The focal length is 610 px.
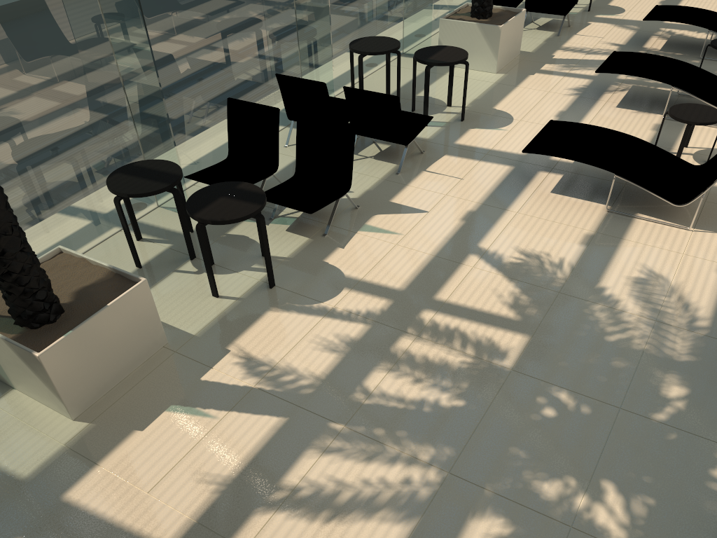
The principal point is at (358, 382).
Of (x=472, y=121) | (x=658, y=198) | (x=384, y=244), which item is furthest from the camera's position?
(x=472, y=121)

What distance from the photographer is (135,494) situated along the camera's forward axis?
4.02 m

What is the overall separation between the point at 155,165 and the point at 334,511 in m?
3.83

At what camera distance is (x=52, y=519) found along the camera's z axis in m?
3.90

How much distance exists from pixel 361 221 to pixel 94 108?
8.92 ft

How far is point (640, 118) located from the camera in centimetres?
798

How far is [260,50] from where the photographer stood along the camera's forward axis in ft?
23.7

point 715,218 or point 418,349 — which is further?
point 715,218

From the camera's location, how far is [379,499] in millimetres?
3922

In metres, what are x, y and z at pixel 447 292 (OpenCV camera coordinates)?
(0.79, -0.81, 5.45)

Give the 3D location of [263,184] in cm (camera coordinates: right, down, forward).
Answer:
(-102, -212, 654)

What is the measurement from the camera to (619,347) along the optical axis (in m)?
4.87

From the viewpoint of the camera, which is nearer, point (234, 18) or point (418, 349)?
point (418, 349)

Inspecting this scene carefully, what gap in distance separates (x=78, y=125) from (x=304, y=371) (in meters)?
3.22

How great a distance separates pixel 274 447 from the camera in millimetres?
4257

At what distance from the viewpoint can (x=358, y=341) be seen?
5024 mm

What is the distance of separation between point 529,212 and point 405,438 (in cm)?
335

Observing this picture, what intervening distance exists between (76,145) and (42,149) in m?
0.35

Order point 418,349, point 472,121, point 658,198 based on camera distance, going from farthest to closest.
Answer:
point 472,121
point 658,198
point 418,349

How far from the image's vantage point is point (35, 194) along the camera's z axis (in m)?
5.46

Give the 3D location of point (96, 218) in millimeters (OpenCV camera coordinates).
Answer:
(-2618, -1641, 6094)

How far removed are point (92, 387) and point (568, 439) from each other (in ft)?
11.4

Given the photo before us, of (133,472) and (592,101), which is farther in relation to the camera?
(592,101)
